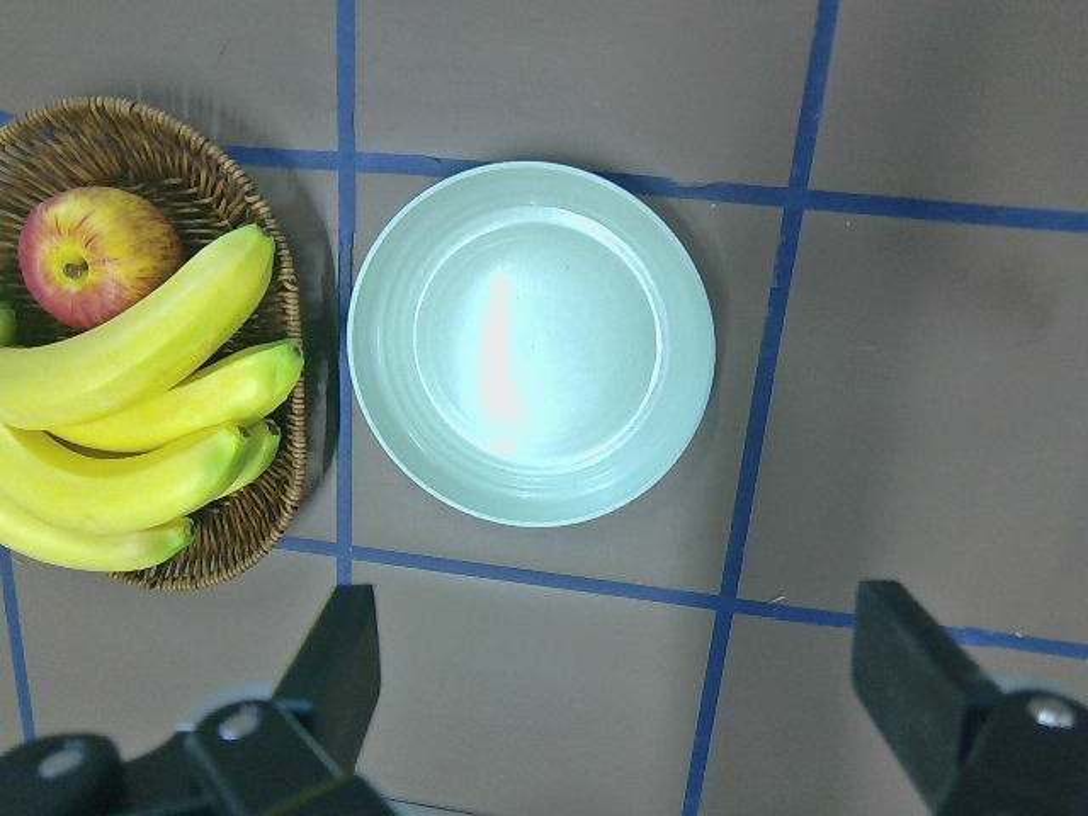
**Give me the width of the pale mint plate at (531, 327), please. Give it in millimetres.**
roughly 195 millimetres

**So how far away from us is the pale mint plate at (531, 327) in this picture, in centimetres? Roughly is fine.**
roughly 43 centimetres

